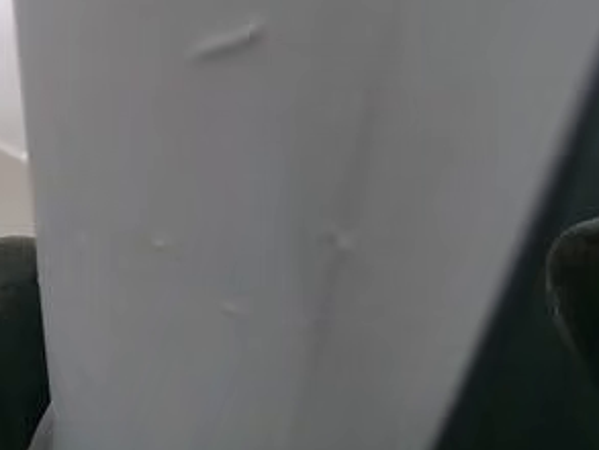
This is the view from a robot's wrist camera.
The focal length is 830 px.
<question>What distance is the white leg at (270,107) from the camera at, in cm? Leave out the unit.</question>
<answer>5.0</answer>
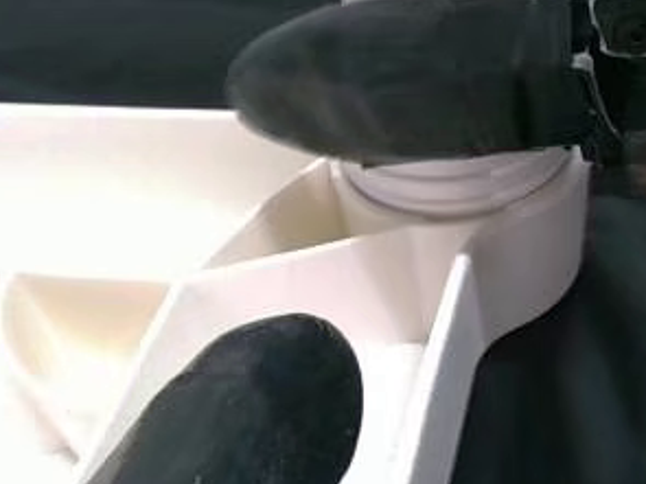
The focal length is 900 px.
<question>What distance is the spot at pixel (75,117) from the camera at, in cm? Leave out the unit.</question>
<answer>22.0</answer>
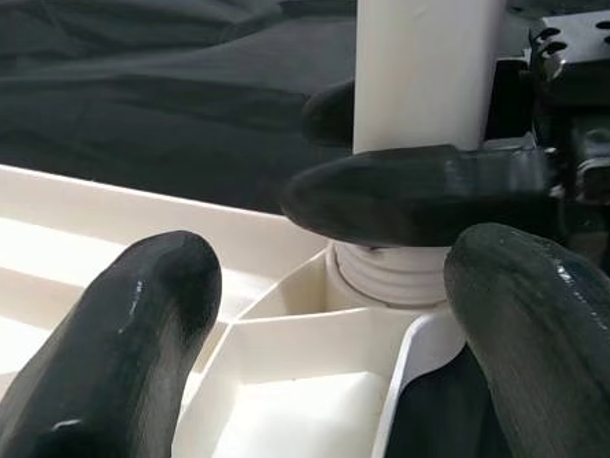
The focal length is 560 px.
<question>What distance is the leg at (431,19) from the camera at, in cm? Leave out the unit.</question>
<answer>13.7</answer>
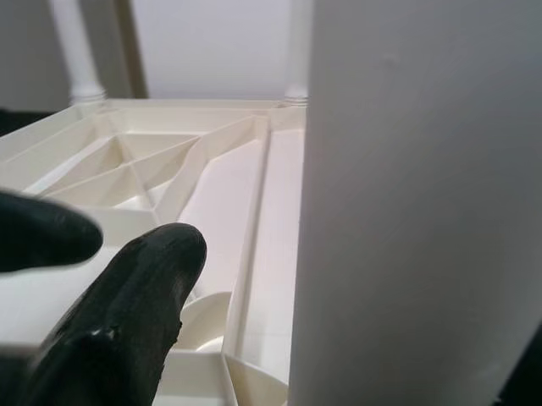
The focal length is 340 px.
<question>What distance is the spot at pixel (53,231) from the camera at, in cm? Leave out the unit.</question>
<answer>10.2</answer>
